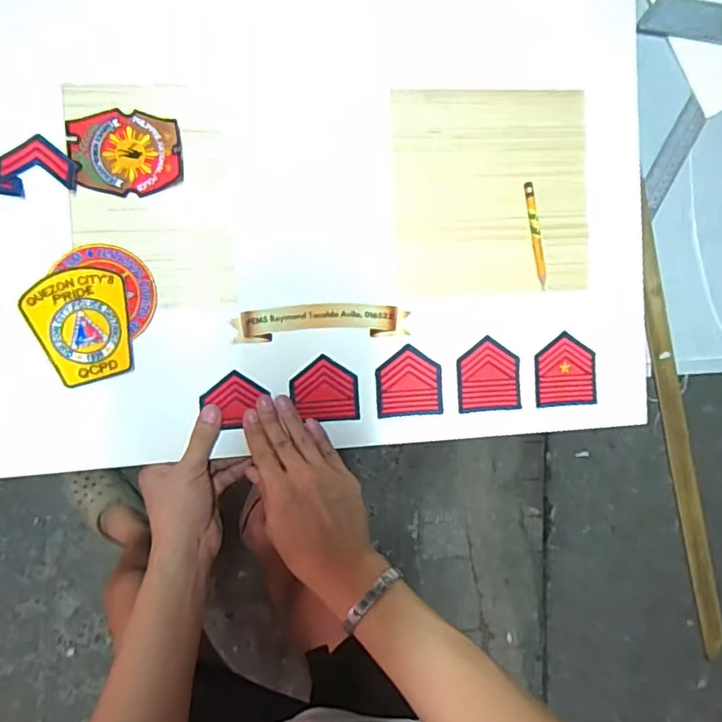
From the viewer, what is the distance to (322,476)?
0.480 meters

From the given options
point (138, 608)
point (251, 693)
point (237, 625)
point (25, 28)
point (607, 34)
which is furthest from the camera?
point (237, 625)

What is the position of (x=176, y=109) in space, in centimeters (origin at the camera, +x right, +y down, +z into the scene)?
(-17.3, -23.5, 52.7)

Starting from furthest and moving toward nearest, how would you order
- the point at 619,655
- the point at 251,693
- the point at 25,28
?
the point at 619,655 → the point at 251,693 → the point at 25,28

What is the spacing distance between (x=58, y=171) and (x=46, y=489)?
87.9 cm

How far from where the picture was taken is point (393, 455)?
131.8cm

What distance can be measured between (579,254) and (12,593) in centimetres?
123.8

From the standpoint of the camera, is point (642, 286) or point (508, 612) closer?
point (642, 286)

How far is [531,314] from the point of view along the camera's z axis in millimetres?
579

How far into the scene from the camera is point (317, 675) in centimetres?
58.9

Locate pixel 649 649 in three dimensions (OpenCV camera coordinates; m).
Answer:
(0.713, 0.714, 1.495)

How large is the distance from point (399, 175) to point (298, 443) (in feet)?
0.878

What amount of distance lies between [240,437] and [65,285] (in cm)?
20.3

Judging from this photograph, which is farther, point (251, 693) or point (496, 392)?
point (251, 693)

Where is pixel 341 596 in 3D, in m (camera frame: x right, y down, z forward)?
(-0.016, 0.184, 0.458)

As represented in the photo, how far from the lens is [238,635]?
4.177 feet

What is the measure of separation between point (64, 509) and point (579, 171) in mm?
1120

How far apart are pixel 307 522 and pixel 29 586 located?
100.6 centimetres

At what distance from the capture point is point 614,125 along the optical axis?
0.585 m

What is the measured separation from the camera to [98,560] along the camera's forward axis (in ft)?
3.859

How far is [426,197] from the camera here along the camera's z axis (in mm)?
555

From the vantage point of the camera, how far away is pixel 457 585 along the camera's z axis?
1368 mm

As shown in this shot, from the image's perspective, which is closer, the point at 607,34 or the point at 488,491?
the point at 607,34
